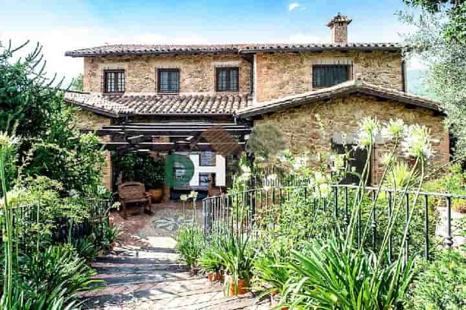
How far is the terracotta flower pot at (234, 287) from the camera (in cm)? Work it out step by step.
Endpoints: (224, 286), (248, 286)
Physical size ≈ 28.7 cm
Apparent size = 248 − 224 = 24 px
Focal length ≈ 370 px
Distance = focal length × physical size ÷ apparent size = 370 × 28.7 ÷ 24 = 442.5 cm
